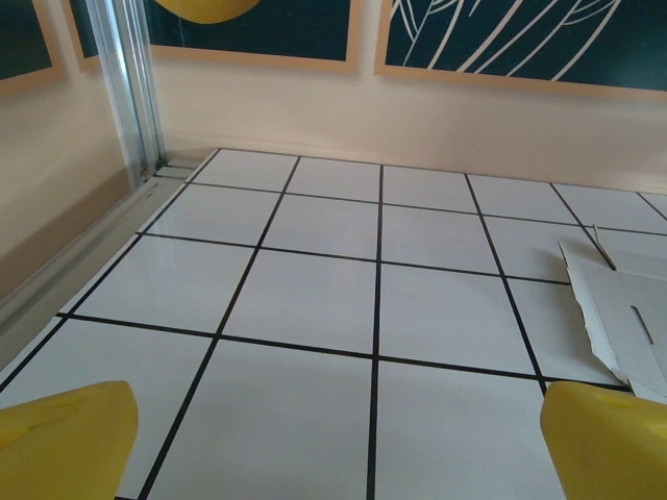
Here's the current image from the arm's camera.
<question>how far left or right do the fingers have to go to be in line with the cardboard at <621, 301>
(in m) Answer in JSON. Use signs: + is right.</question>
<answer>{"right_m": 0.219}</answer>
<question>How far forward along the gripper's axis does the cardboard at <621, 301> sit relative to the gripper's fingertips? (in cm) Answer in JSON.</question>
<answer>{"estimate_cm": 19.5}</answer>
